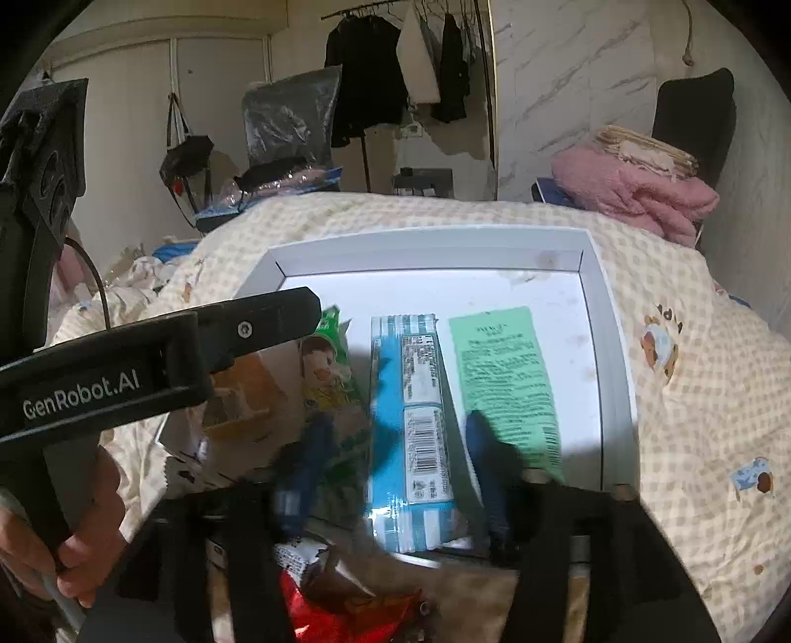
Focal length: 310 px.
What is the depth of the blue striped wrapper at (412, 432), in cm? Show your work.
Real span ≈ 2.9 cm
Endpoints: (372, 437), (445, 429)
Span in the image = √((445 - 372)² + (437 - 429)²) = 73 px
Distance = focal length · real span / span in the image = 310 · 2.9 / 73 = 12.3 cm
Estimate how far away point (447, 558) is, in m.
0.082
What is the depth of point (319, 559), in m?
0.113
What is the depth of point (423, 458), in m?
0.106
